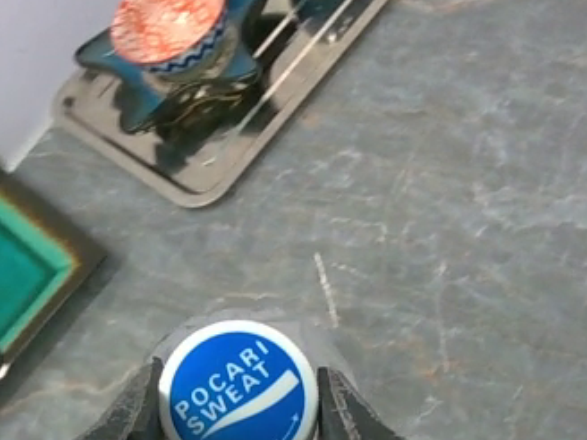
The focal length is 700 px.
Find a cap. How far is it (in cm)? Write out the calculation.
Location: (240, 383)
Edge pixels: (160, 403), (317, 403)
Size in the image = 317 − 160 = 157 px
Physical size ≈ 2.9 cm
Distance = focal length × physical size ÷ size in the image = 700 × 2.9 ÷ 157 = 12.9 cm
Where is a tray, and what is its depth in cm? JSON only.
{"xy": [306, 34], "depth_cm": 67.0}
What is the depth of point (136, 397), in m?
0.129
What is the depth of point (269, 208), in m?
0.601
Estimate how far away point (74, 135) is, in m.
0.717
